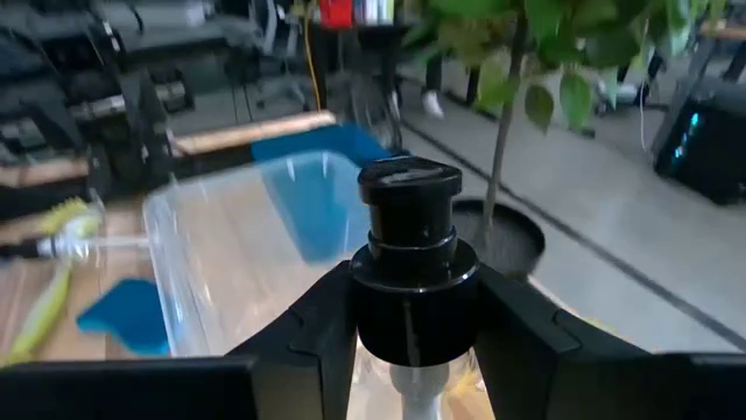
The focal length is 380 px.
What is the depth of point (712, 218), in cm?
202.9
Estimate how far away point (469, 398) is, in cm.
31.7
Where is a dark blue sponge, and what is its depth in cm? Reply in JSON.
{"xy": [125, 315], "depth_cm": 38.8}
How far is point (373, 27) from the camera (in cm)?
223.0
